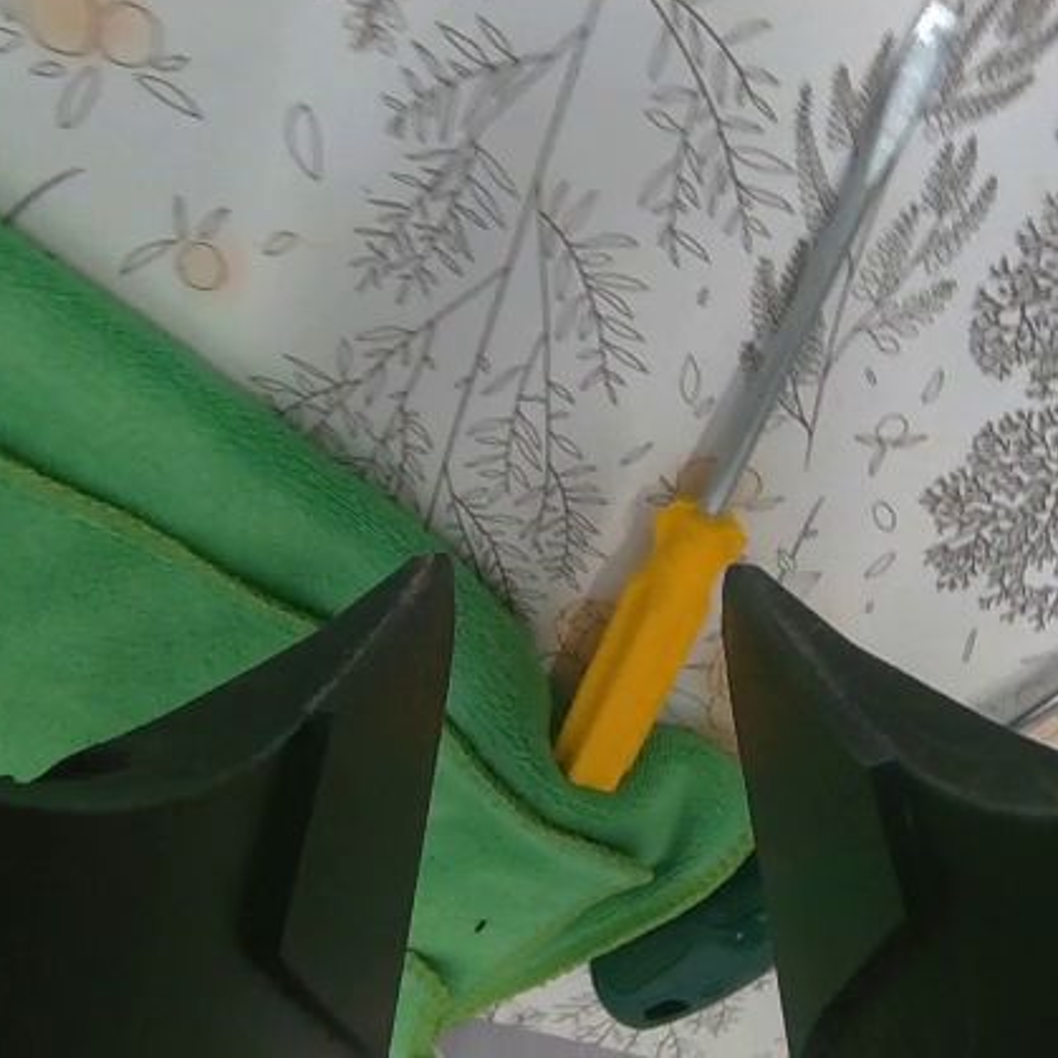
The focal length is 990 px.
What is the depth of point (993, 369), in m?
0.178
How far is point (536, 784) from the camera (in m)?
0.202
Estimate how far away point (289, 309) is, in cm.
17.1
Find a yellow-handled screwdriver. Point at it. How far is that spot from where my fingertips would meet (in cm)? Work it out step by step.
Where the fingertips would meet: at (587, 581), depth ~ 14.9 cm
Yellow-handled screwdriver: at (657, 617), depth ~ 19.0 cm
Forward = object depth - fingertip depth = 19.0 - 14.9 = 4.1 cm
Right of the fingertips ~ 1.3 cm
Down from the fingertips ~ 1.2 cm
Total distance = sqrt(forward**2 + right**2 + down**2) = sqrt(4.1**2 + 1.3**2 + 1.2**2) = 4.5 cm
